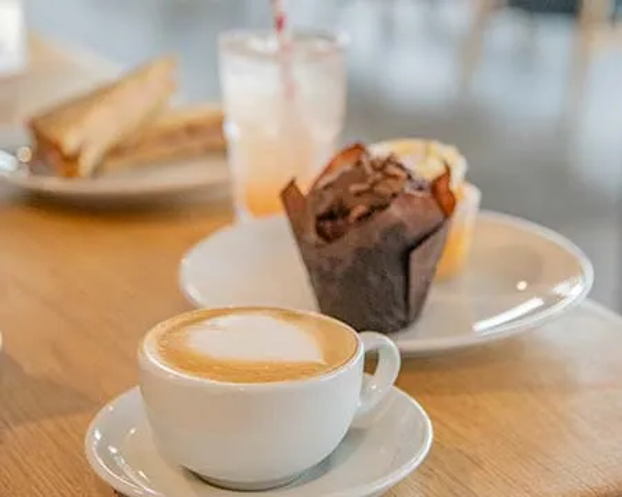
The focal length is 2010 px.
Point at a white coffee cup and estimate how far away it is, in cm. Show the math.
Location: (260, 414)
Opposite edges: (155, 434), (387, 392)
Size in pixels = √((387 - 155)² + (434 - 392)²) = 236 px
Physical size ≈ 10.5 cm
Distance = focal length · physical size / size in pixels = 2010 · 10.5 / 236 = 89.4 cm
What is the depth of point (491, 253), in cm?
118.8
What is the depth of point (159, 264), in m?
1.209
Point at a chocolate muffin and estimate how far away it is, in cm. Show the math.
Location: (371, 238)
Opposite edges: (358, 144), (382, 332)
Size in pixels = √((382 - 358)² + (332 - 144)²) = 190 px
Physical size ≈ 10.1 cm
Distance = focal length · physical size / size in pixels = 2010 · 10.1 / 190 = 106.8 cm
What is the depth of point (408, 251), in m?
1.064
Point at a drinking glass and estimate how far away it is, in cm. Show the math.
Location: (279, 111)
Opposite edges: (260, 216), (295, 32)
Size in pixels = √((295 - 260)² + (216 - 32)²) = 187 px
Physical size ≈ 12.1 cm
Distance = focal length · physical size / size in pixels = 2010 · 12.1 / 187 = 130.1 cm
